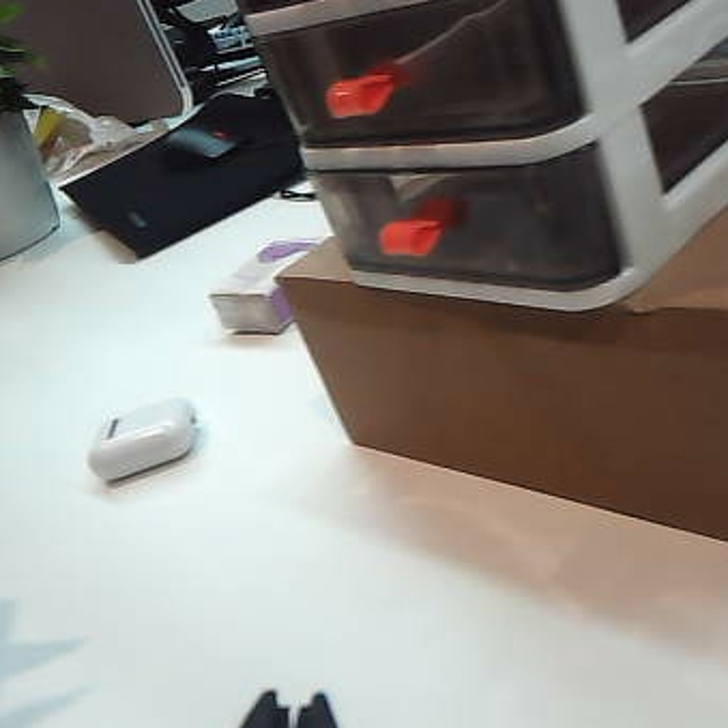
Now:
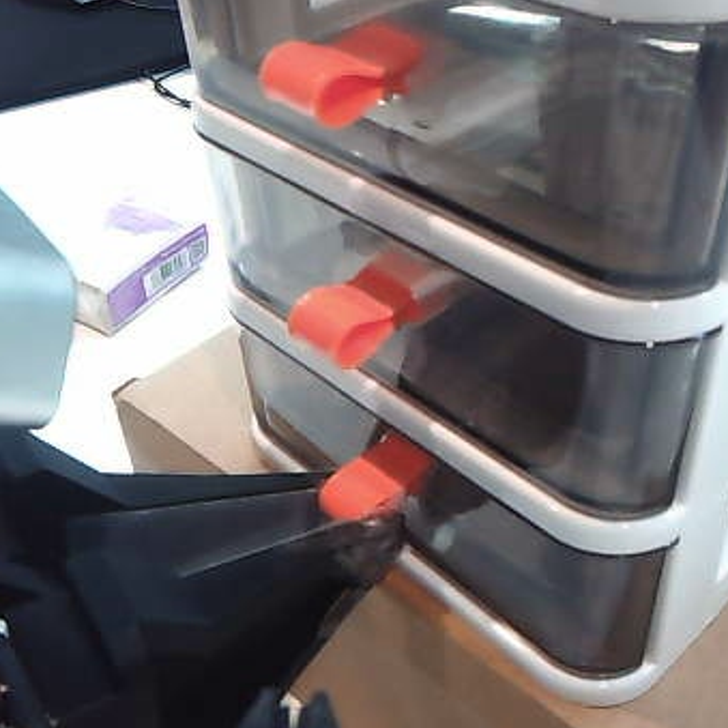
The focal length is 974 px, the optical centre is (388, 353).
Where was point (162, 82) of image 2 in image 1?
[286, 189]
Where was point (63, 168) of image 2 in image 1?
[223, 261]
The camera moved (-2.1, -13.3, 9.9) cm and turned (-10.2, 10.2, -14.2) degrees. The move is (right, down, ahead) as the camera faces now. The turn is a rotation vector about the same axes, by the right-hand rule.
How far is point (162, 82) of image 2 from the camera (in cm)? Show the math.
Match in image 1: (286, 189)
Lens distortion: small
Corrected for the turn = (286, 189) rotated by (10.2, -10.2, 14.2) degrees = (167, -49)
Parallax in y = -49 - 82 = -131 px
Pixels from centre = -49 - 353 = -402 px
Depth = (focal length · move down - pixels from centre · move ahead) / parallax = (974 · (-13.3) - (-402) · 9.9) / (-131) = (-12954.2 - (-3979.8)) / (-131) = -8974.4 / (-131) = 68.5 cm
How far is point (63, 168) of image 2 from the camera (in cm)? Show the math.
Match in image 1: (223, 261)
Lens distortion: small
Corrected for the turn = (223, 261) rotated by (10.2, -10.2, 14.2) degrees = (82, 10)
Parallax in y = 10 - 168 = -158 px
Pixels from centre = 10 - 353 = -343 px
Depth = (focal length · move down - pixels from centre · move ahead) / parallax = (974 · (-13.3) - (-343) · 9.9) / (-158) = (-12954.2 - (-3395.7)) / (-158) = -9558.5 / (-158) = 60.5 cm
